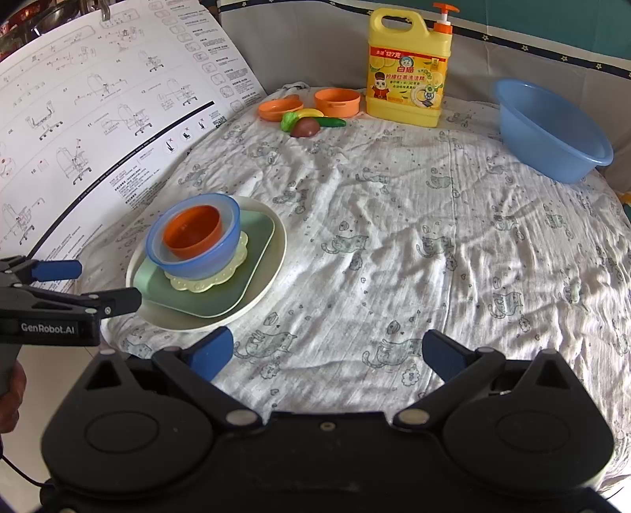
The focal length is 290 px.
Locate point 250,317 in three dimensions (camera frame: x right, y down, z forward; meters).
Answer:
(-0.070, 0.052, 0.259)

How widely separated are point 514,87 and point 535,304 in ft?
1.601

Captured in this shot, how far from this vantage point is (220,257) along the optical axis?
25.6 cm

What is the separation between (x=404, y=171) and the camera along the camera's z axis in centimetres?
40.4

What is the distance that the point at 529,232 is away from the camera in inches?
12.66

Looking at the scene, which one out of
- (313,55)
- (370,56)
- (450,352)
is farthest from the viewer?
(313,55)

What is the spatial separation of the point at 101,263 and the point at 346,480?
0.426 meters

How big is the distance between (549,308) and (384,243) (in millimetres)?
203

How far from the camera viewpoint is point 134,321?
251 millimetres

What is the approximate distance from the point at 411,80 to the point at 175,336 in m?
0.530

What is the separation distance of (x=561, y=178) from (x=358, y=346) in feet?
1.557

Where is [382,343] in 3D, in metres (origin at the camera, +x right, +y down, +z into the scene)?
(0.048, 0.071, 0.242)

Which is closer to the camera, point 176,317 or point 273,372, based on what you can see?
point 273,372

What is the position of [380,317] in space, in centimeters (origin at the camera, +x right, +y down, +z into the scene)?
(4.9, 5.1, 26.0)

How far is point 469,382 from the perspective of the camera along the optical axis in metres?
0.068

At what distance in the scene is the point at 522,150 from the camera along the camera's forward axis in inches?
16.08

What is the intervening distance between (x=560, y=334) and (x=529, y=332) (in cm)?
4.2

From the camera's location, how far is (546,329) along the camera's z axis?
0.761 ft

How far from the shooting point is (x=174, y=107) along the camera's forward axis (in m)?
0.492

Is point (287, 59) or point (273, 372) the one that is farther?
point (287, 59)

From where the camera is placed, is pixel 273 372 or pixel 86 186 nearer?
pixel 273 372

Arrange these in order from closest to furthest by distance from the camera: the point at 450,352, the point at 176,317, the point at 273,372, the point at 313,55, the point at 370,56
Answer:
the point at 450,352
the point at 273,372
the point at 176,317
the point at 370,56
the point at 313,55

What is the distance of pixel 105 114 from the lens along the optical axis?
0.380 meters
